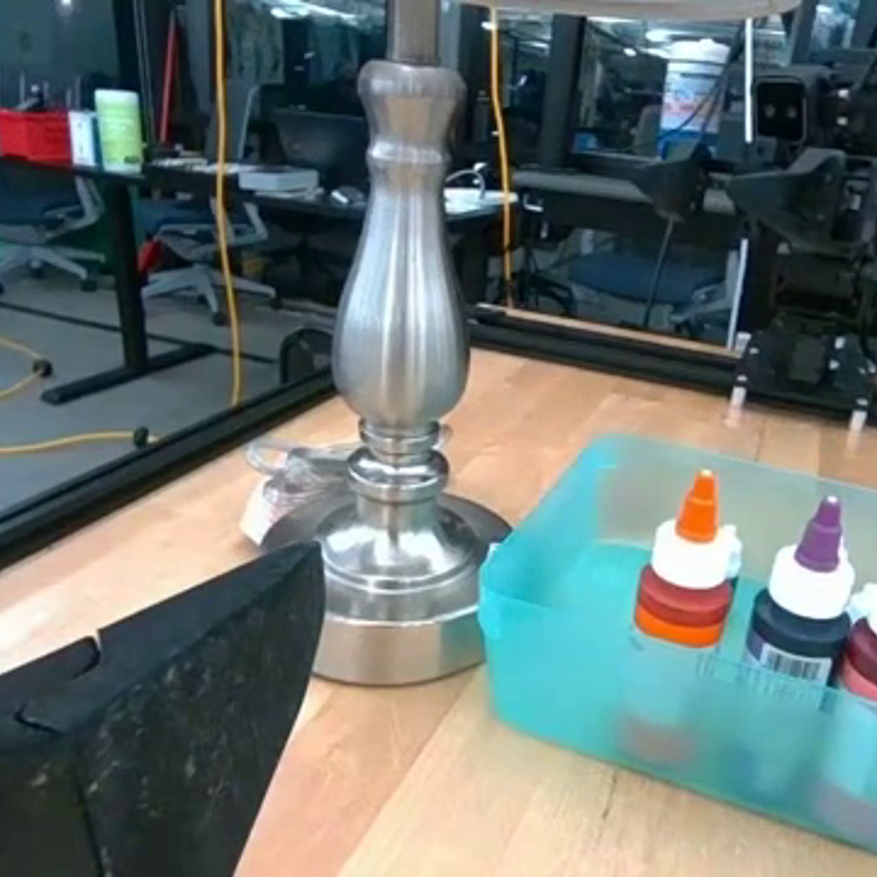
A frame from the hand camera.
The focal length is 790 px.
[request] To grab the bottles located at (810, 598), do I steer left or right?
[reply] right
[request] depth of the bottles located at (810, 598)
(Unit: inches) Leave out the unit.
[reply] 11.0
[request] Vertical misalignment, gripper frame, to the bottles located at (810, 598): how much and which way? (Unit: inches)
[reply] down: 3.6
